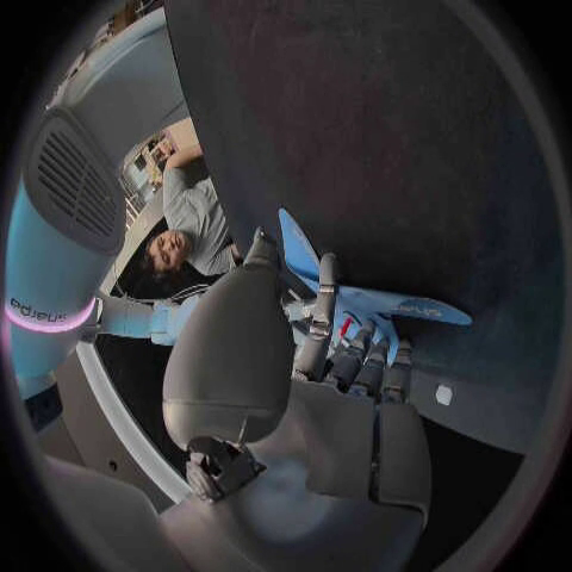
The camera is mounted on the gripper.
How much distance separates the camera from the blue blades at pixel (399, 305)?
A. 10.7 cm B. 2.4 cm C. 5.0 cm D. 1.1 cm
A. 10.7 cm
is the surface at (384, 296) further away than 8 cm from cam
A. Yes B. No
A. Yes
Can you tell how far the surface at (423, 315) is from the camera?
A. 1.6 cm B. 2.9 cm C. 5.1 cm D. 9.1 cm
D. 9.1 cm
Please report the distance between the lens and the surface at (359, 292).
A. 6.8 cm B. 13.8 cm
B. 13.8 cm
What's the depth to the surface at (287, 253)?
A. 20.3 cm B. 34.3 cm
A. 20.3 cm
